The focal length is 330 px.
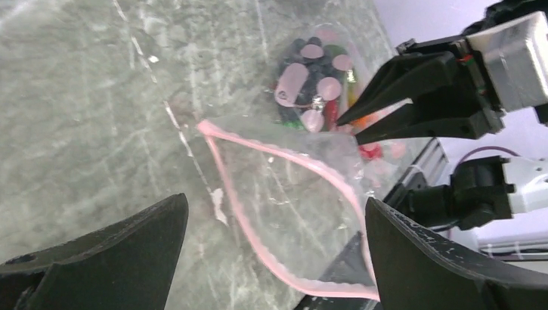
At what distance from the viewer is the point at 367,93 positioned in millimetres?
305

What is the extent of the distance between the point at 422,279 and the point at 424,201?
454 millimetres

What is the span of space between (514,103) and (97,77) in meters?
0.28

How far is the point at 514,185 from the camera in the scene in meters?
0.40

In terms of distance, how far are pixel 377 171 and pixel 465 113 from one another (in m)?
0.25

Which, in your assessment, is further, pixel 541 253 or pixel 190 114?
pixel 541 253

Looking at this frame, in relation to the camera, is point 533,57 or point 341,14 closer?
point 533,57

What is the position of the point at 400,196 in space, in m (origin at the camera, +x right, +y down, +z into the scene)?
(0.204, 0.068, 0.514)

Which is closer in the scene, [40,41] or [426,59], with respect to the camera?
[40,41]

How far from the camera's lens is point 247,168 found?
31.4 cm

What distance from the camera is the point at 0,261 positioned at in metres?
0.17

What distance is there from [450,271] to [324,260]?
0.979ft

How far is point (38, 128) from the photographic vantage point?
8.12 inches

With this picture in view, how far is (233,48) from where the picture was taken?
352mm

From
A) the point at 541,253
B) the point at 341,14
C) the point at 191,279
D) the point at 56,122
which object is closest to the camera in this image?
the point at 56,122

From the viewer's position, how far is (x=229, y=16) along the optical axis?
36.1 cm

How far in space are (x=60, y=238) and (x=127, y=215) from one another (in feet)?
0.13

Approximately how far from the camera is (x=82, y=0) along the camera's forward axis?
250 mm

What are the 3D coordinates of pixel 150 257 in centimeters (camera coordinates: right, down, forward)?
(-4.2, 3.4, 11.0)

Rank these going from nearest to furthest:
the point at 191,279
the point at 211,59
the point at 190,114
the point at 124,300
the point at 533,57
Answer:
the point at 124,300 → the point at 533,57 → the point at 191,279 → the point at 190,114 → the point at 211,59

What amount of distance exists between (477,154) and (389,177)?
0.33m

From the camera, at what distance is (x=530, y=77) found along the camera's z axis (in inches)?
7.09

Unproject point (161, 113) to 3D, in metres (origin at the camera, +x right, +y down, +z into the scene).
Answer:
(-0.090, -0.033, 0.268)
